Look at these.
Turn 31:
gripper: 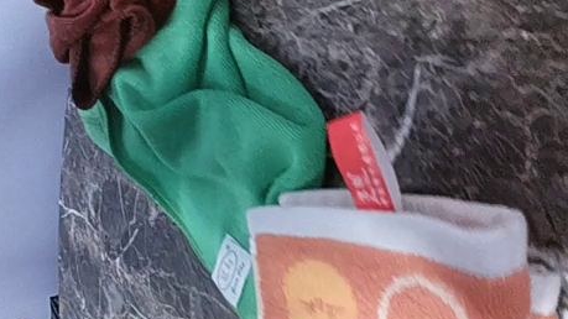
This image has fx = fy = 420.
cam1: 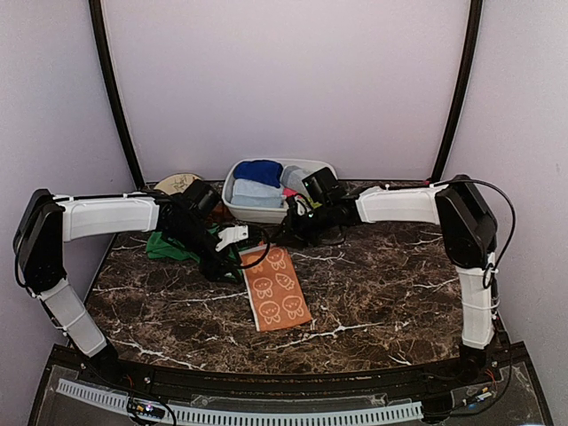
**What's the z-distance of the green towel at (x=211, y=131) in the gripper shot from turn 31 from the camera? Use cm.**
22.1 centimeters

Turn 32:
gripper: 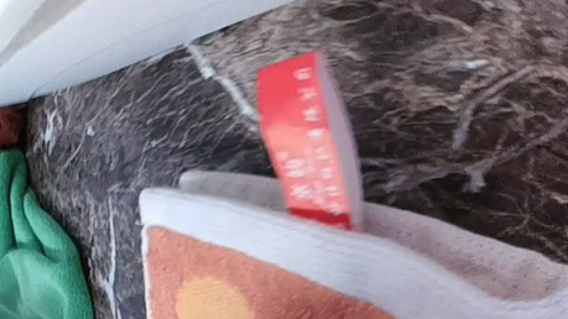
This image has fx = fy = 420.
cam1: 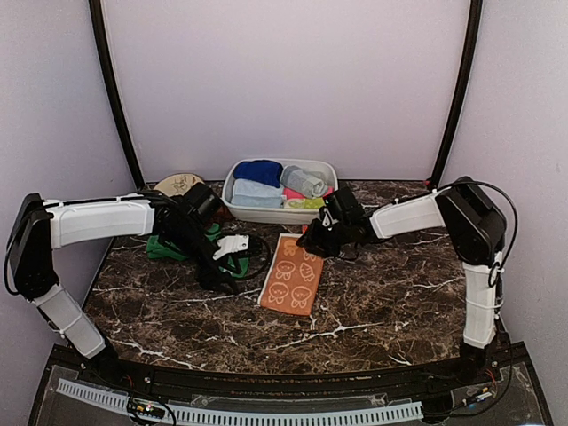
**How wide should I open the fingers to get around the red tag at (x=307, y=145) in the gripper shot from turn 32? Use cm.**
1.8 centimeters

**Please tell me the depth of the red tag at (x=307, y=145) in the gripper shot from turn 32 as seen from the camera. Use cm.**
8.3 centimeters

